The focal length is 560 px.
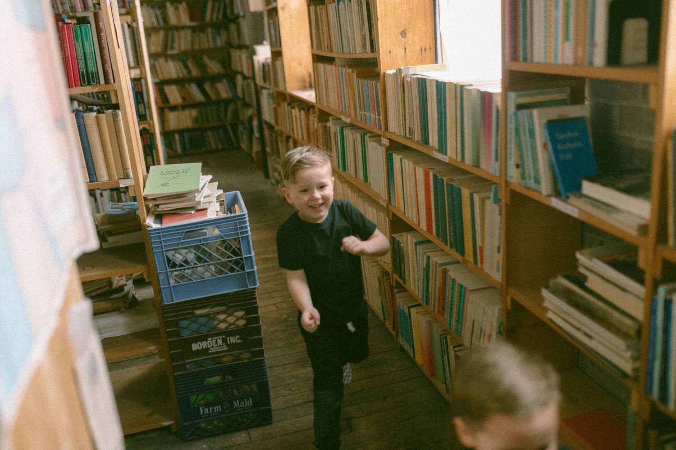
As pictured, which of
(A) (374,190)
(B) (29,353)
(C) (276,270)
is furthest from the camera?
(C) (276,270)

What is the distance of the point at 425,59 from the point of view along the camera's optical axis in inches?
108

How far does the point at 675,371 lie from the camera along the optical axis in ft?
3.88

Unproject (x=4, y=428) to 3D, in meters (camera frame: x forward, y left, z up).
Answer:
(0.60, 0.36, -0.22)

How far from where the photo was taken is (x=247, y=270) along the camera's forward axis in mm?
2236

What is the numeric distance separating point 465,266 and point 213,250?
1.03 metres

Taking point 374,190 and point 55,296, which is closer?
point 55,296

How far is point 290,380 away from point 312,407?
271 millimetres

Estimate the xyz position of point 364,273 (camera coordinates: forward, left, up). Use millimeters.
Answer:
(3527, -169, -309)

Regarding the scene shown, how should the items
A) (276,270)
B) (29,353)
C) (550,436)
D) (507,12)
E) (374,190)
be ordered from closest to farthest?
(29,353), (550,436), (507,12), (374,190), (276,270)

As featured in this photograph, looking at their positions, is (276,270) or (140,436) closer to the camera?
(140,436)

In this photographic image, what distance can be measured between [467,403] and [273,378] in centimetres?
172

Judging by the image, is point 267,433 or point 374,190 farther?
point 374,190

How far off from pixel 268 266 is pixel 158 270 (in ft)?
6.94

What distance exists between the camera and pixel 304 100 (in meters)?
4.65

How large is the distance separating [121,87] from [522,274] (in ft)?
5.38

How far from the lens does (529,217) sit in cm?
180

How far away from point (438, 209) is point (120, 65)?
1436mm

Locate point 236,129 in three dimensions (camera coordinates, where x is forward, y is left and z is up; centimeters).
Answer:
(911, 166, 156)

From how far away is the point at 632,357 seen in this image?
1294mm

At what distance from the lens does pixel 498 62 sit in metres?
2.49

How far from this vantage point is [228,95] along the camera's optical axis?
873cm

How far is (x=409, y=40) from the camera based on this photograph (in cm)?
270
